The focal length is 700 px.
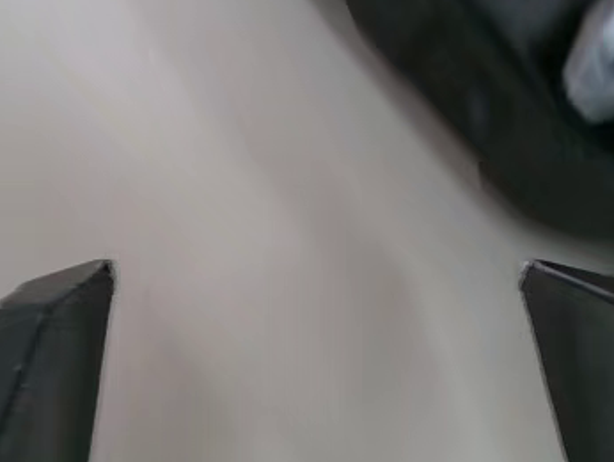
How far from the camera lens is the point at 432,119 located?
148 mm

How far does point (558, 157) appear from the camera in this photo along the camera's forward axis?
0.131m

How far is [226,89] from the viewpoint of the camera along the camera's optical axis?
0.135 meters

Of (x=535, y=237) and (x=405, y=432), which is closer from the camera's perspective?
(x=405, y=432)

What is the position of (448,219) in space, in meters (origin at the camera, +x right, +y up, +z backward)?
(0.027, 0.002, -0.138)

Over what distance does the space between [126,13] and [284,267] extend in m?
0.059

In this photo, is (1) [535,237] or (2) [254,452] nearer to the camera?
(2) [254,452]

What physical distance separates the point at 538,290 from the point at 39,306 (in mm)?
71

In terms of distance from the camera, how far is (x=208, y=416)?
109 millimetres

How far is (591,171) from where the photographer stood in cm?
12.9

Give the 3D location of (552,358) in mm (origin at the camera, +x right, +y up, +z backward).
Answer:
(34, -18, -99)

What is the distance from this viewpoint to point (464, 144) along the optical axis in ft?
0.483

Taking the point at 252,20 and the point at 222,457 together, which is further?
the point at 252,20

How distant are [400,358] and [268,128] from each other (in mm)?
49

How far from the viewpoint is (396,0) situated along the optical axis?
139 mm

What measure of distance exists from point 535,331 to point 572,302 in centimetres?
1.6

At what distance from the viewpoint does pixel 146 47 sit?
0.438 ft

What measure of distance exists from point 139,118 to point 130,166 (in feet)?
0.033

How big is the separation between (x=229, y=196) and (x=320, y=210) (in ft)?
0.056

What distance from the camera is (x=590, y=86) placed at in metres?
0.131

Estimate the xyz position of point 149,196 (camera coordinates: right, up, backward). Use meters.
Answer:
(-0.028, 0.006, -0.123)
